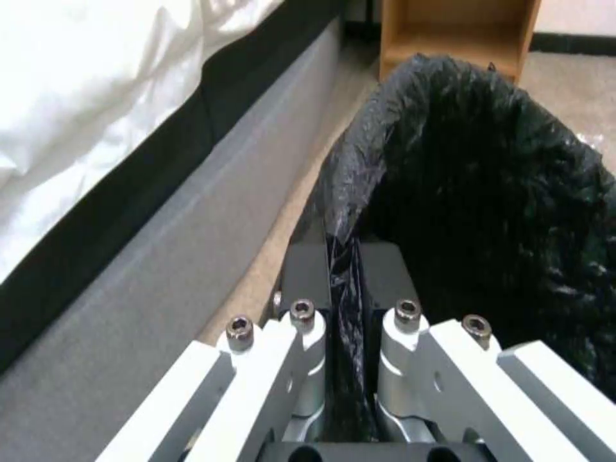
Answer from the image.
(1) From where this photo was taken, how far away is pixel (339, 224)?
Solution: 11.8 cm
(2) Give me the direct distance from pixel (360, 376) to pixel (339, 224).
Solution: 4.1 cm
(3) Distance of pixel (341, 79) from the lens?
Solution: 106.9 cm
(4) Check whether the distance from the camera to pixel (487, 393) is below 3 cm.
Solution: nope
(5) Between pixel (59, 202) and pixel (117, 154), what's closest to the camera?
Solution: pixel (59, 202)
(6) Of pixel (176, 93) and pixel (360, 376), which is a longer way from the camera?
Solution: pixel (176, 93)
